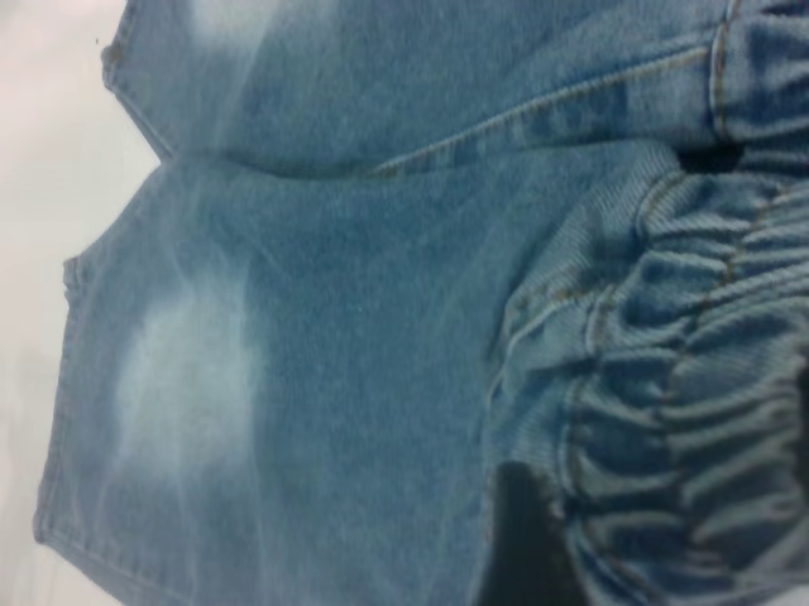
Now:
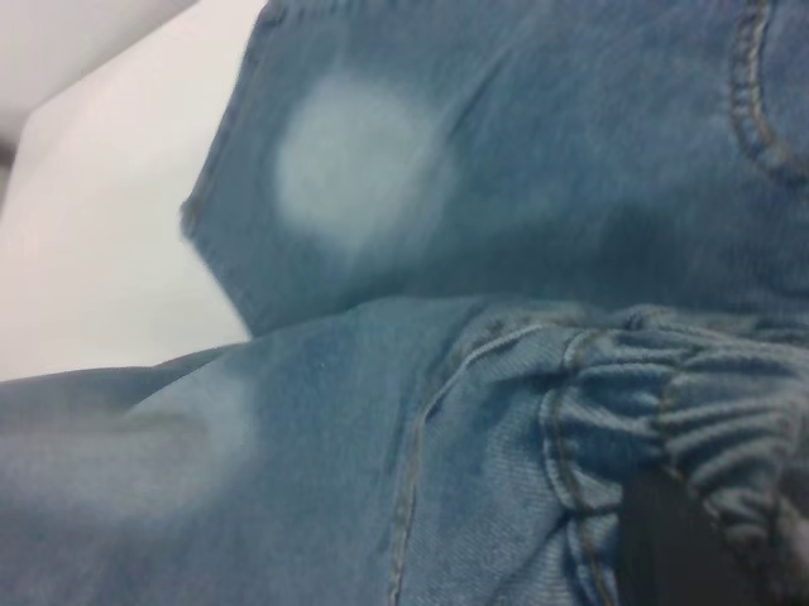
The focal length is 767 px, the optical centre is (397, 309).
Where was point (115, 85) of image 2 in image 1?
out of view
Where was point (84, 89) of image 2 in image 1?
out of view
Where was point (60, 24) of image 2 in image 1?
out of view
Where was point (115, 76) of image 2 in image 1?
out of view
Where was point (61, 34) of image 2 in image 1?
out of view
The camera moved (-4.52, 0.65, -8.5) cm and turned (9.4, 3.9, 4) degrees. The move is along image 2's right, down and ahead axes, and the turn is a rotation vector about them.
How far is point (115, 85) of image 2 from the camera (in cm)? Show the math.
In image 1: out of view, so can't triangulate
Depth: about 75.4 cm
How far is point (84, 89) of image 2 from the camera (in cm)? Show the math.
In image 1: out of view, so can't triangulate
Depth: about 81.4 cm
